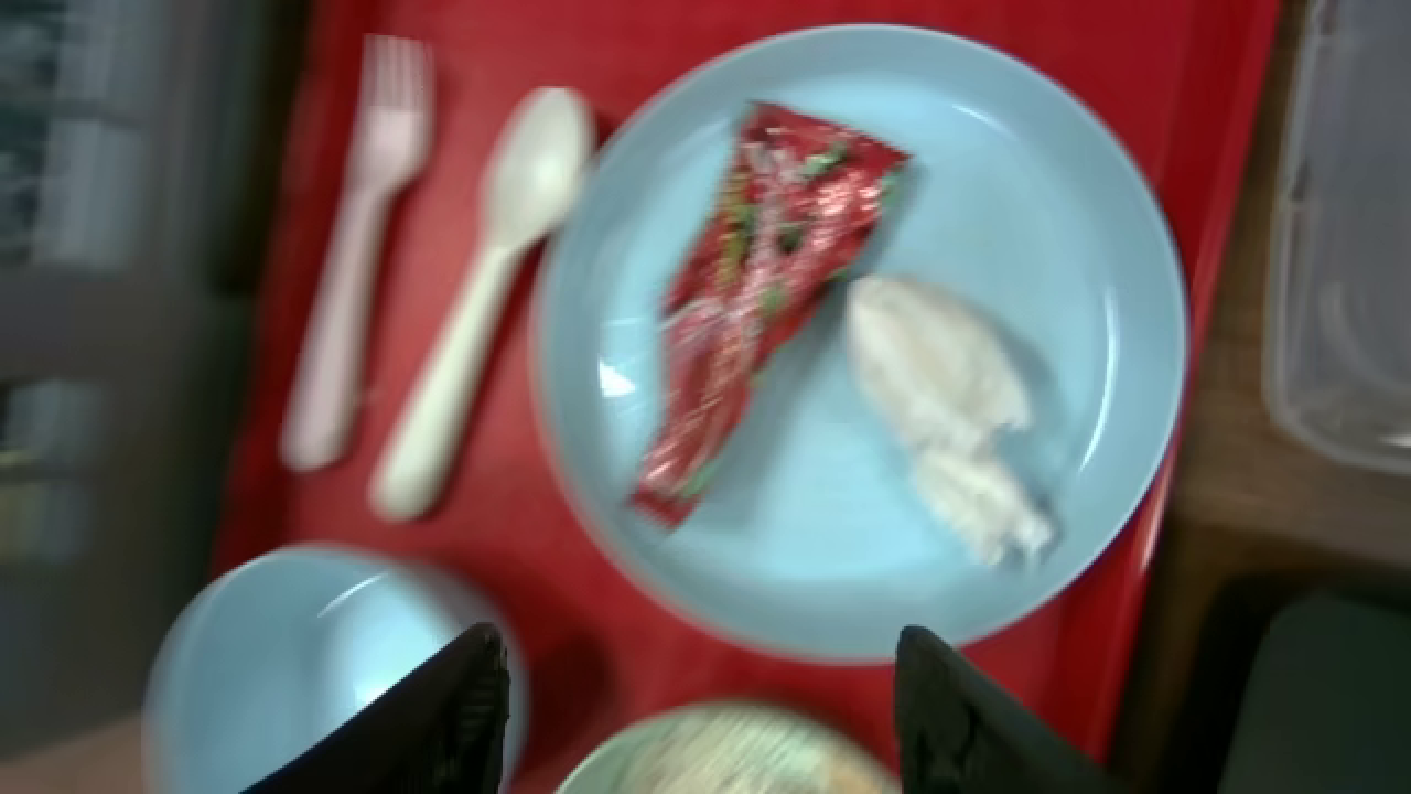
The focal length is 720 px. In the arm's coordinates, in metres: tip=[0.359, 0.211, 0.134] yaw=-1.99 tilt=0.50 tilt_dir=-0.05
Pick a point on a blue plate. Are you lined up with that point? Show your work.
Blue plate: pixel (858, 550)
Where the gripper would land: (785, 520)
Offset right in the picture: about 0.022 m
Offset up in the picture: about -0.009 m
Picture right, in the arm's axes = (cos(yaw), sin(yaw)) = (cos(-1.99), sin(-1.99)) = (-0.407, -0.913)
Picture up, in the arm's axes = (-sin(yaw), cos(yaw)) = (0.913, -0.407)
Move = offset right * picture right + offset up * picture up = 0.022 * (-0.407, -0.913) + (-0.009) * (0.913, -0.407) = (-0.017, -0.016) m
New position = tip + move = (0.359, 0.211) + (-0.017, -0.016) = (0.342, 0.195) m
Distance to move = sqrt((-0.017)^2 + (-0.016)^2) = 0.023 m
Lined up (within 0.02 m)? 0.023 >= 0.02, so no
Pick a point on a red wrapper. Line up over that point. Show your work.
Red wrapper: pixel (759, 287)
Where the gripper would land: (785, 520)
Offset right in the picture: about -0.007 m
Offset up in the picture: about 0.073 m
Picture right, in the arm's axes = (cos(yaw), sin(yaw)) = (cos(-1.99), sin(-1.99)) = (-0.407, -0.913)
Picture up, in the arm's axes = (-sin(yaw), cos(yaw)) = (0.913, -0.407)
Move = offset right * picture right + offset up * picture up = -0.007 * (-0.407, -0.913) + 0.073 * (0.913, -0.407) = (0.069, -0.023) m
New position = tip + move = (0.359, 0.211) + (0.069, -0.023) = (0.428, 0.188) m
Distance to move = sqrt(0.069^2 + (-0.023)^2) = 0.073 m
Lined up before the move (within 0.02 m)? 0.073 >= 0.02, so no
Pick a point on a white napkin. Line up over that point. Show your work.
White napkin: pixel (949, 420)
Where the gripper would land: (785, 520)
Offset right in the picture: about 0.046 m
Offset up in the picture: about 0.032 m
Picture right, in the arm's axes = (cos(yaw), sin(yaw)) = (cos(-1.99), sin(-1.99)) = (-0.407, -0.913)
Picture up, in the arm's axes = (-sin(yaw), cos(yaw)) = (0.913, -0.407)
Move = offset right * picture right + offset up * picture up = 0.046 * (-0.407, -0.913) + 0.032 * (0.913, -0.407) = (0.010, -0.055) m
New position = tip + move = (0.359, 0.211) + (0.010, -0.055) = (0.369, 0.156) m
Distance to move = sqrt(0.010^2 + (-0.055)^2) = 0.056 m
Lined up before the move (within 0.02 m)? 0.056 >= 0.02, so no
